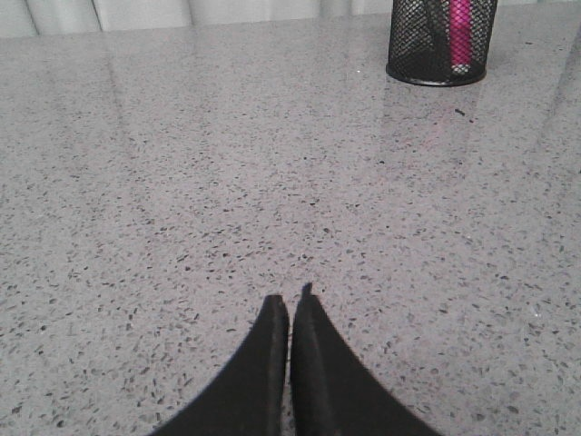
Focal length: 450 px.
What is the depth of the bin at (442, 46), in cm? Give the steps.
Physical size ≈ 7.6 cm
Edge pixels: (390, 40), (488, 44)
Size in pixels = sqrt((488 - 390)^2 + (44 - 40)^2) = 98 px
Distance from the camera = focal length * physical size / size in pixels = 450 * 7.6 / 98 = 34.9 cm
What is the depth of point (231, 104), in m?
0.345
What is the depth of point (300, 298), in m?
0.180
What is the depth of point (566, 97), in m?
0.329
